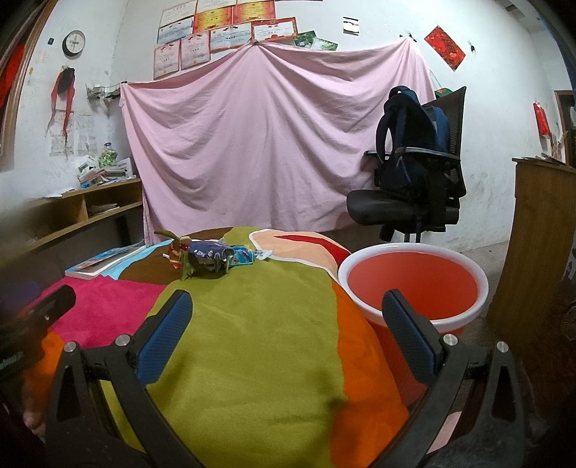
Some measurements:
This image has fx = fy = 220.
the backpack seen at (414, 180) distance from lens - 65 centimeters.
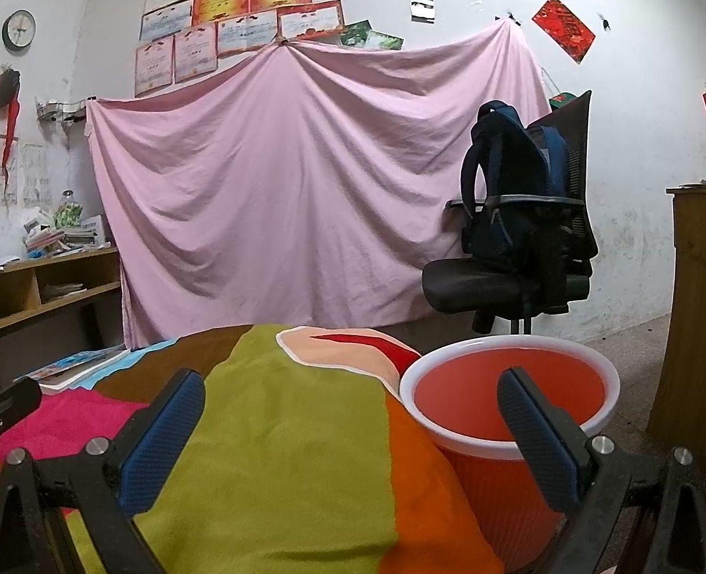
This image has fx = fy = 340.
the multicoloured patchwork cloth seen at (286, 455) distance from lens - 23 centimeters.
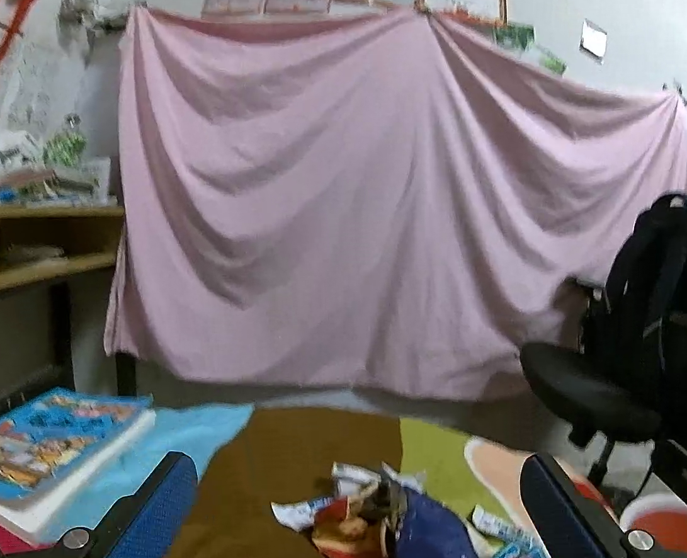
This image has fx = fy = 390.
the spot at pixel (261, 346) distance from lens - 107 centimeters.
